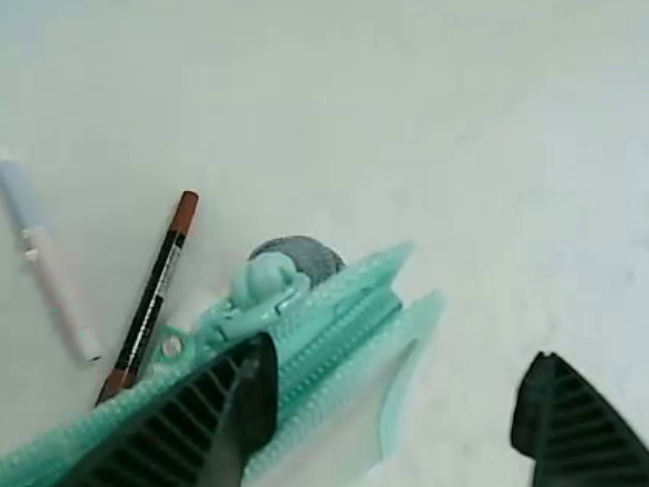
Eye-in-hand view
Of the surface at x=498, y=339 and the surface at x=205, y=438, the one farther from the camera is the surface at x=498, y=339.
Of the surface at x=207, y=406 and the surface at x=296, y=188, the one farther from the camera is the surface at x=296, y=188.
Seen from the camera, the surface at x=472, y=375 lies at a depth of 11.3 inches.
